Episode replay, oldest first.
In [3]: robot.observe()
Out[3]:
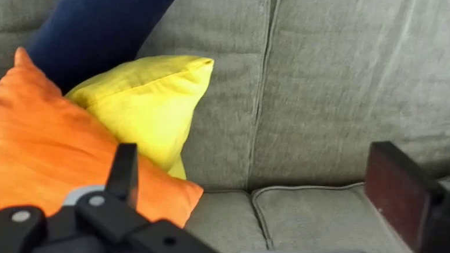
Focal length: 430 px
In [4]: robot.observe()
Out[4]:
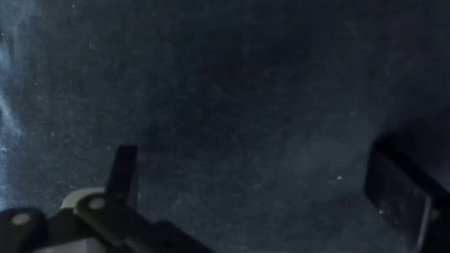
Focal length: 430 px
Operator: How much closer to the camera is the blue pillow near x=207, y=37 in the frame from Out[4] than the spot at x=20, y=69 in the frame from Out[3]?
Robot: 15.3 in
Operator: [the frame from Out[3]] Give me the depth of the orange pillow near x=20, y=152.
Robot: 19.8 in
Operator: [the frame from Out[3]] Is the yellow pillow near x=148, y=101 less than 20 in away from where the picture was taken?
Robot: No
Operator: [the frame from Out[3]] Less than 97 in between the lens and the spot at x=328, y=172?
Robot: Yes
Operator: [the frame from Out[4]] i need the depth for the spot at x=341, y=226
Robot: 6.6 in
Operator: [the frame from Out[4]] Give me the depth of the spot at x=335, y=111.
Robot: 6.1 in
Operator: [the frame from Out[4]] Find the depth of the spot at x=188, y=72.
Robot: 6.2 in
